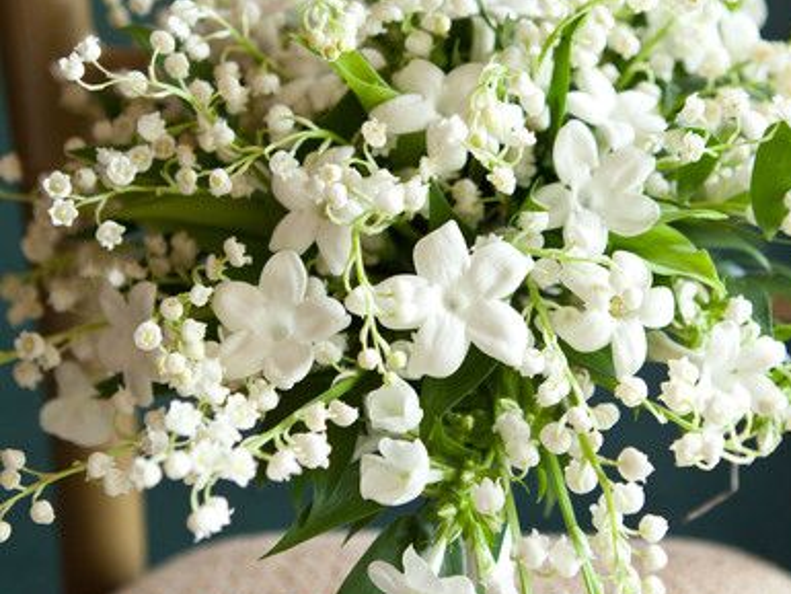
What's the camera's distance to the green leaf seen at (x=200, y=212)? ~706 millimetres.
